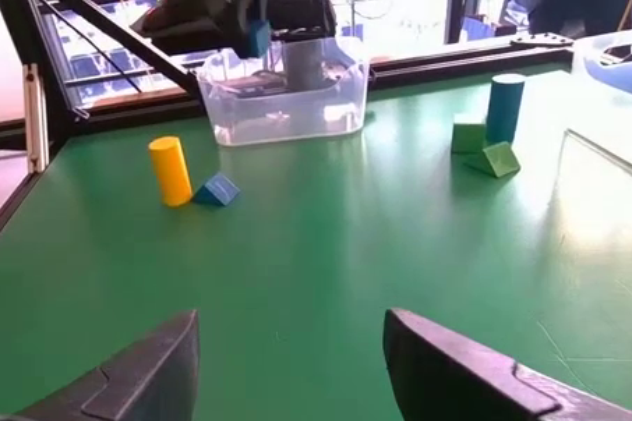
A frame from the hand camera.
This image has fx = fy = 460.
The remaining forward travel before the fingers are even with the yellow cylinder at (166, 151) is 33.3 centimetres.
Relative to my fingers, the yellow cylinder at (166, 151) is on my left.
